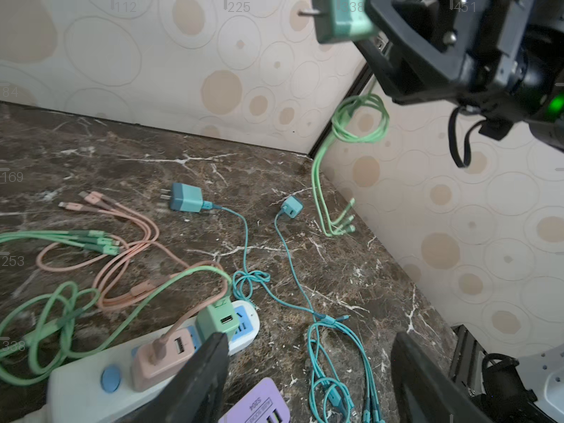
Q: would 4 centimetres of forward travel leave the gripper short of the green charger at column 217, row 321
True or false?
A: True
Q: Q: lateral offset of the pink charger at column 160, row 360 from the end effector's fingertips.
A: 12.1 centimetres left
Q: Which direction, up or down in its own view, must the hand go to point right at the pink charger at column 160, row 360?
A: Down
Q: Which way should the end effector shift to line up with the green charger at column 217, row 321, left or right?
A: Left
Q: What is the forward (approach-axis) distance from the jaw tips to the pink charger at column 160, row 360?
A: 6.4 centimetres
